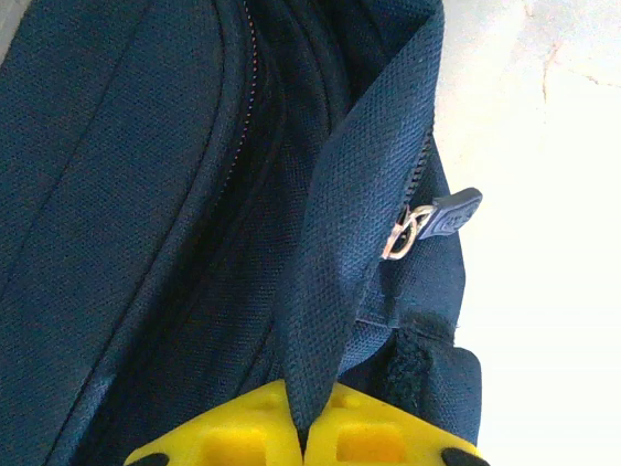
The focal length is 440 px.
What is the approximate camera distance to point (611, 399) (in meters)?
0.18

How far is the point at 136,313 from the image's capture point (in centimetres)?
10.4

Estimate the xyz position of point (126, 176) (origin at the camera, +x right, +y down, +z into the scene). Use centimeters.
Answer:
(-4.5, -1.4, 10.5)

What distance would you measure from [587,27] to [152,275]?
191 millimetres

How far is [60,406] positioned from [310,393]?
6.9 cm

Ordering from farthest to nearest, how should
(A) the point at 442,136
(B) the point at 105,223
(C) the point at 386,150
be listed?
(A) the point at 442,136 > (B) the point at 105,223 > (C) the point at 386,150

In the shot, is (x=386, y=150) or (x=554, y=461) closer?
(x=386, y=150)

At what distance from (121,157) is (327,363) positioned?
71mm

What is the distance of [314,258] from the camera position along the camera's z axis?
0.07 metres

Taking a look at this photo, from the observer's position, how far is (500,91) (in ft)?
0.58

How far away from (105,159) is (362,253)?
0.227 ft

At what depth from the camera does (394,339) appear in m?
0.12

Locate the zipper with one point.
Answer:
(430, 221)

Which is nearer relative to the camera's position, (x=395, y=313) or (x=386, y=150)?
(x=386, y=150)

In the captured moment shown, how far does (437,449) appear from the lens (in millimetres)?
63

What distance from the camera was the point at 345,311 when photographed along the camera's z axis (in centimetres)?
7.7

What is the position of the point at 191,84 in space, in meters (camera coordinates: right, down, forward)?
(-0.030, -0.037, 0.107)

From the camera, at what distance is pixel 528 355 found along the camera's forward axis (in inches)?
6.93
